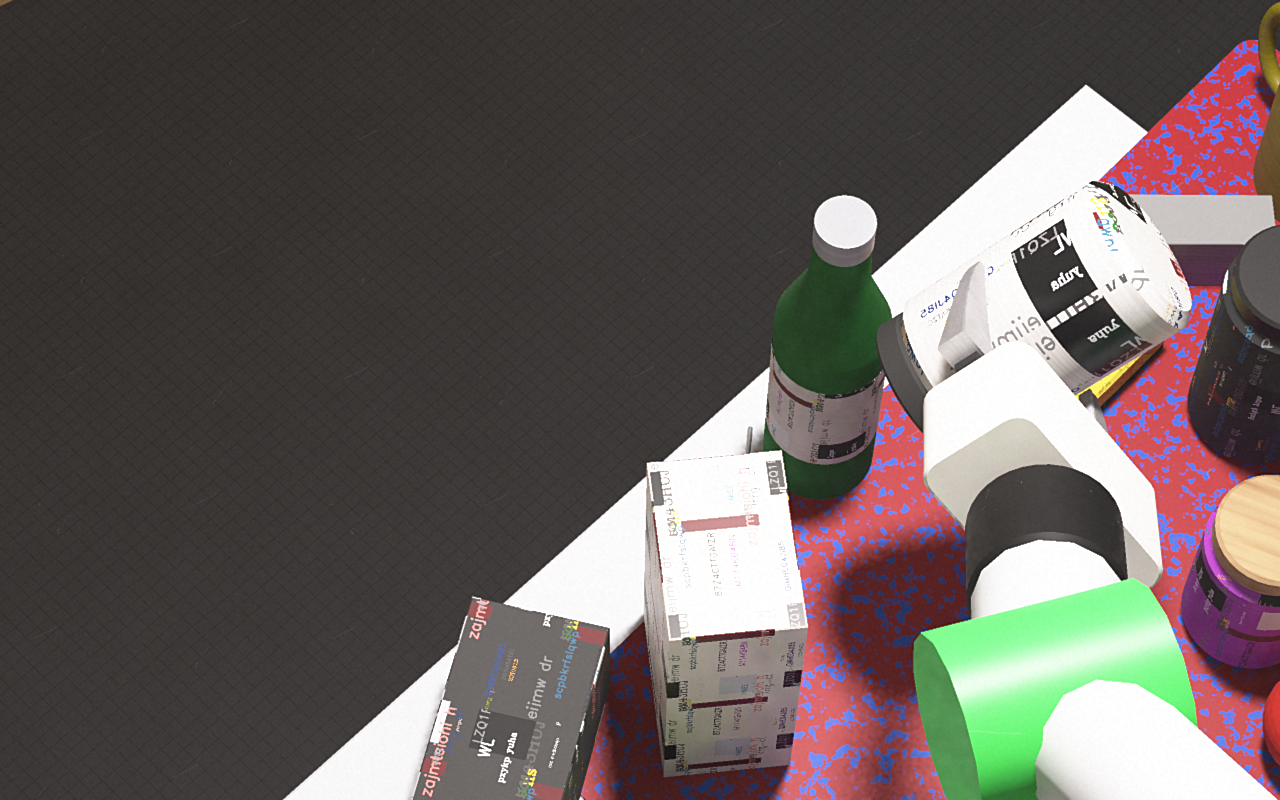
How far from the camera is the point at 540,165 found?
2926 millimetres

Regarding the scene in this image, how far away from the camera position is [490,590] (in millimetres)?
2716

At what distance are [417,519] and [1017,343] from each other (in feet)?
4.617

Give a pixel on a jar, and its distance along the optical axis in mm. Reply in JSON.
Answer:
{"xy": [1053, 297], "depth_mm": 1471}

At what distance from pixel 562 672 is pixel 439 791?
0.285ft

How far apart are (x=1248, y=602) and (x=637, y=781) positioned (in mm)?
323

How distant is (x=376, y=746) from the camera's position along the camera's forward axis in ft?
5.444

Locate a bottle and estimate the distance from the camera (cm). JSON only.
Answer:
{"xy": [828, 358], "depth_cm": 160.4}

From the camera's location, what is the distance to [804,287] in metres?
1.591

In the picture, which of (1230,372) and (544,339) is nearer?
(1230,372)

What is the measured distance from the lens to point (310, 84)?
2.967m

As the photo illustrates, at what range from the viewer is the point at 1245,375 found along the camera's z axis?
5.469 feet

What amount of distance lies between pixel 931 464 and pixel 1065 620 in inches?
5.36

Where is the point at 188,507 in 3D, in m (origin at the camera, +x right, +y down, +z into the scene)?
(-0.387, 0.092, 2.752)

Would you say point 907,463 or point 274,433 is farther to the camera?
point 274,433

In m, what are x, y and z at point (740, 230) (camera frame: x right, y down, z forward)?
(0.090, -0.153, 2.894)

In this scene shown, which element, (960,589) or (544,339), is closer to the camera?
(960,589)

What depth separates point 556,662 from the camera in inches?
63.01

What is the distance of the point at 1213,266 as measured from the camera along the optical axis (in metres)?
1.780
